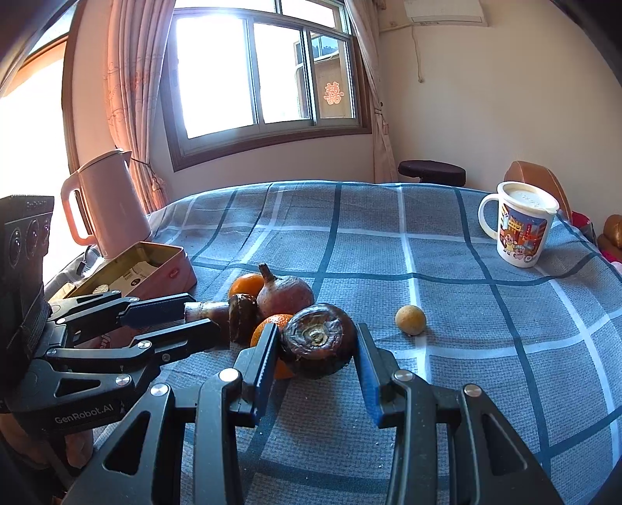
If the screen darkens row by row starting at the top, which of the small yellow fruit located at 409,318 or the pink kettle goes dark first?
The pink kettle.
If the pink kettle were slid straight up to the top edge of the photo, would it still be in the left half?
Yes.
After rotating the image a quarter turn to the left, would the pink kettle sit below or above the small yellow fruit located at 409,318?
Below.
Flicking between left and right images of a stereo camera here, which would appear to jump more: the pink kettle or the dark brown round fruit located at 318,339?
The dark brown round fruit.
